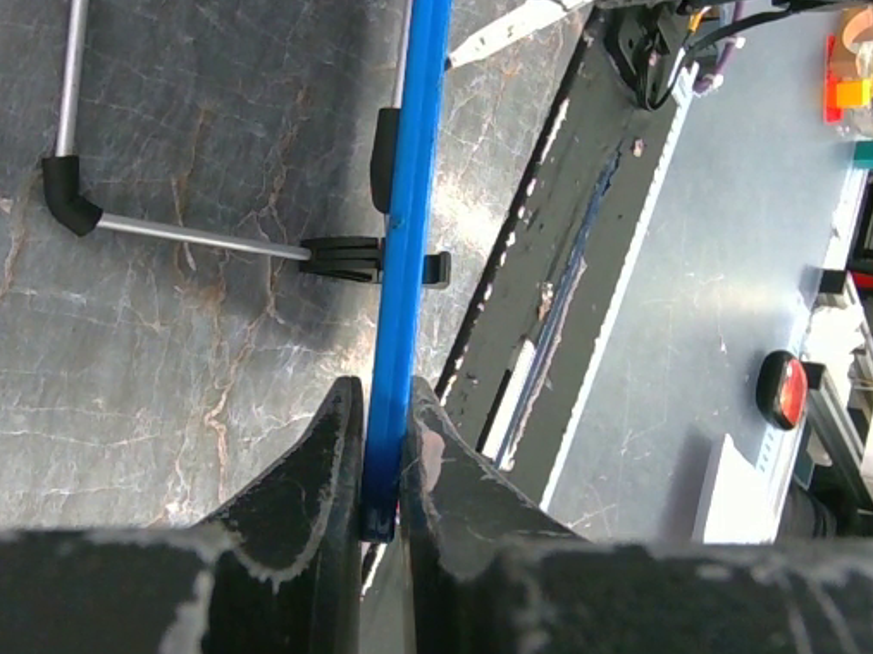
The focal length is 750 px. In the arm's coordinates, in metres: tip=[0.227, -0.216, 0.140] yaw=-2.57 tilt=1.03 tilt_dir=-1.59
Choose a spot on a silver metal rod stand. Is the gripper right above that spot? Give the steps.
Silver metal rod stand: pixel (80, 38)
Going straight down, the gripper lands at: (106, 331)
Error right in the image ~ -0.007 m
Error up in the image ~ 0.093 m
Image right, in the arm's axes = (cos(yaw), sin(yaw)) = (cos(-2.57), sin(-2.57)) = (-0.841, -0.541)
Image up, in the arm's axes = (-sin(yaw), cos(yaw)) = (0.541, -0.841)
Move = error right * image right + error up * image up = -0.007 * (-0.841, -0.541) + 0.093 * (0.541, -0.841) = (0.056, -0.074) m
Goal = tip + move = (0.227, -0.216) + (0.056, -0.074) = (0.283, -0.290) m
Distance to move = sqrt(0.056**2 + (-0.074)**2) = 0.093 m
Lined up (within 0.02 m)? 0.093 >= 0.02, so no
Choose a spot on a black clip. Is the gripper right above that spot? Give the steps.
Black clip: pixel (364, 259)
Going straight down, the gripper lands at: (106, 331)
Error right in the image ~ 0.106 m
Error up in the image ~ 0.021 m
Image right, in the arm's axes = (cos(yaw), sin(yaw)) = (cos(-2.57), sin(-2.57)) = (-0.841, -0.541)
Image up, in the arm's axes = (-sin(yaw), cos(yaw)) = (0.541, -0.841)
Move = error right * image right + error up * image up = 0.106 * (-0.841, -0.541) + 0.021 * (0.541, -0.841) = (-0.078, -0.075) m
Goal = tip + move = (0.227, -0.216) + (-0.078, -0.075) = (0.149, -0.291) m
Distance to move = sqrt((-0.078)**2 + (-0.075)**2) = 0.108 m
Lined up (within 0.02 m)? 0.108 >= 0.02, so no
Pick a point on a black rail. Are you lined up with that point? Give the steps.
Black rail: pixel (553, 246)
Going straight down, the gripper lands at: (106, 331)
Error right in the image ~ 0.265 m
Error up in the image ~ 0.023 m
Image right, in the arm's axes = (cos(yaw), sin(yaw)) = (cos(-2.57), sin(-2.57)) = (-0.841, -0.541)
Image up, in the arm's axes = (-sin(yaw), cos(yaw)) = (0.541, -0.841)
Move = error right * image right + error up * image up = 0.265 * (-0.841, -0.541) + 0.023 * (0.541, -0.841) = (-0.210, -0.163) m
Goal = tip + move = (0.227, -0.216) + (-0.210, -0.163) = (0.017, -0.379) m
Distance to move = sqrt((-0.210)**2 + (-0.163)**2) = 0.266 m
Lined up (within 0.02 m)? 0.266 >= 0.02, so no
